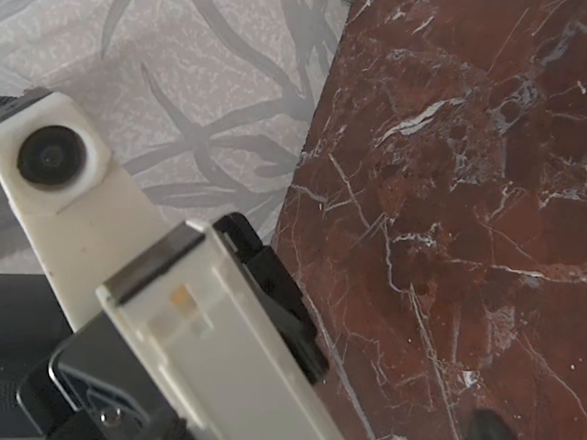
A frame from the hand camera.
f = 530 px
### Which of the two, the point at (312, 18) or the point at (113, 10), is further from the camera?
the point at (312, 18)

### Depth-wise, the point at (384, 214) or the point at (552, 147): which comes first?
the point at (552, 147)

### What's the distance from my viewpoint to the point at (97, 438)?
~8.1 inches

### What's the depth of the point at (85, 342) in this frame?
~7.2 inches

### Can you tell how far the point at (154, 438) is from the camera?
~3.5 inches

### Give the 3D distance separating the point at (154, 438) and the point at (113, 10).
~26.1 inches

